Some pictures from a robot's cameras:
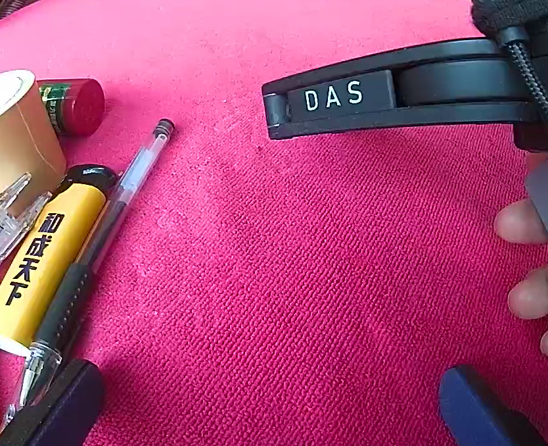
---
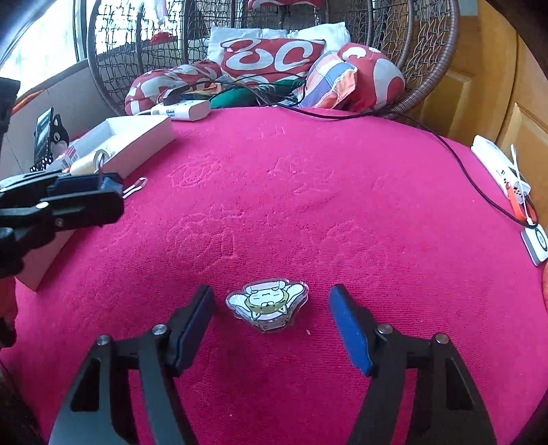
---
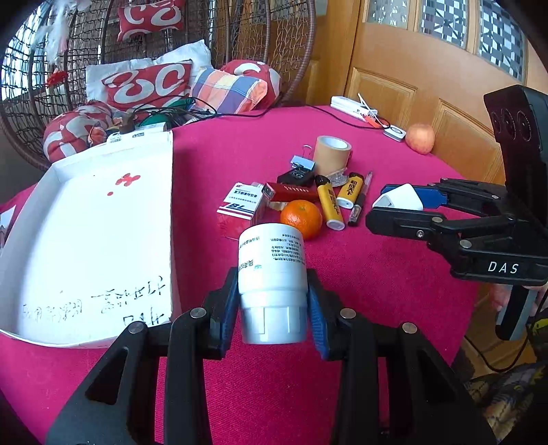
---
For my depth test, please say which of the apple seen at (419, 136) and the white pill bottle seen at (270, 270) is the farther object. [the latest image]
That's the apple.

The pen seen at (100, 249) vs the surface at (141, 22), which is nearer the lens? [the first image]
The pen seen at (100, 249) is closest.

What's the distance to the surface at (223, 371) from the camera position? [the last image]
It's about 0.116 m away.

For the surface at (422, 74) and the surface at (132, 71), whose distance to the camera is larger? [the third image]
That would be the surface at (132, 71).

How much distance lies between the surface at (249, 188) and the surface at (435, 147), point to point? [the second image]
Somewhere around 0.299 m.

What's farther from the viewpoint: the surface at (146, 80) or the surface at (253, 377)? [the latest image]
The surface at (146, 80) is more distant.

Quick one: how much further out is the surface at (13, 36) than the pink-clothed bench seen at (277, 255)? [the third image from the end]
0.153 m more distance.

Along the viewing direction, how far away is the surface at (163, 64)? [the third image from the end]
0.225 m from the camera.

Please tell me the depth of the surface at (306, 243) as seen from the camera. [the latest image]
It's 0.204 m away.

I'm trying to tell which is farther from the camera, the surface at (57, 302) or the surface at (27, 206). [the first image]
I think the surface at (27, 206).

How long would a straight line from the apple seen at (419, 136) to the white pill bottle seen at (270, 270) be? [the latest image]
Best guess: 0.532 m.

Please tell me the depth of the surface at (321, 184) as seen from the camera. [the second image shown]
I'd say 0.185 m.

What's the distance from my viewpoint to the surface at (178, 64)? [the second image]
0.555 m, roughly.

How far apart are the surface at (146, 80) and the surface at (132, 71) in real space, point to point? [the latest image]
roughly 0.087 m

